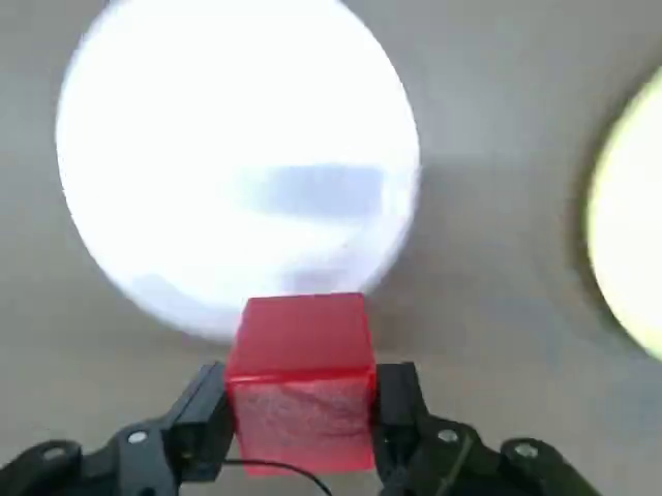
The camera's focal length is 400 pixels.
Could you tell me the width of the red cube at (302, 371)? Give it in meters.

0.043 m

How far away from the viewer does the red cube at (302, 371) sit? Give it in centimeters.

11.7 cm

